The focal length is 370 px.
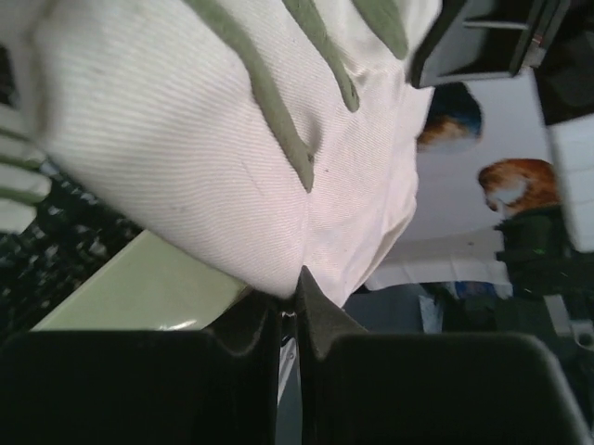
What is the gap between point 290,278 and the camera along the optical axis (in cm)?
12.2

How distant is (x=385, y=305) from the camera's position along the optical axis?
0.858 metres

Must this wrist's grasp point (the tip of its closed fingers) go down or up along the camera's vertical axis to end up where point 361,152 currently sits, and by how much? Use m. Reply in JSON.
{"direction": "up", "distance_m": 0.048}

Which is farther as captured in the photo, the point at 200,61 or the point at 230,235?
the point at 230,235

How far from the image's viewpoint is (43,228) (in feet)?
1.287

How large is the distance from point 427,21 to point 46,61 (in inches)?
5.34

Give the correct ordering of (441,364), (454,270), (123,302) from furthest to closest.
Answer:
(454,270)
(123,302)
(441,364)

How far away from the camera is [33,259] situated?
14.95 inches

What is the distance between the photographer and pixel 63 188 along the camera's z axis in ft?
1.369

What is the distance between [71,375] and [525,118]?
758 mm

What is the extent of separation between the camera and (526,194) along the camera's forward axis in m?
0.706

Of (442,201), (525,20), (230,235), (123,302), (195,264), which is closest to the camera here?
(230,235)

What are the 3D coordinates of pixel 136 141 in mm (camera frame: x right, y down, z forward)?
(-30, -17, 72)

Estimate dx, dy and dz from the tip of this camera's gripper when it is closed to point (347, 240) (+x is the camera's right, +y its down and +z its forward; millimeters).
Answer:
(28, -12, 21)

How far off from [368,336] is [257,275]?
80 mm

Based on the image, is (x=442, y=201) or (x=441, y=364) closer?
(x=441, y=364)

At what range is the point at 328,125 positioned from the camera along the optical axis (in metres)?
0.127

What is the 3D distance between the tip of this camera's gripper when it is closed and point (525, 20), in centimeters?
16.5

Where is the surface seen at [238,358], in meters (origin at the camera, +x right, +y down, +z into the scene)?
(-0.006, 0.016, 0.044)

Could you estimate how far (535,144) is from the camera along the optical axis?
0.648 m

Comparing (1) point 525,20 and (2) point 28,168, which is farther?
(2) point 28,168

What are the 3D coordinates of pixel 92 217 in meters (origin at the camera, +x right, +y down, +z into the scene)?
(-0.236, -0.010, 0.433)

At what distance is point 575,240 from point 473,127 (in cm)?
34.2

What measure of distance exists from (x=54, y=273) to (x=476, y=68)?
0.427 metres

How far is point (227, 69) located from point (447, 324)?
3.770 ft

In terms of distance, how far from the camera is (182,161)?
81 mm

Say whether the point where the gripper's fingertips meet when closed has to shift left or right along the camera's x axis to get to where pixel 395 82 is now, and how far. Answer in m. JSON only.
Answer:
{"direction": "right", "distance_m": 0.043}
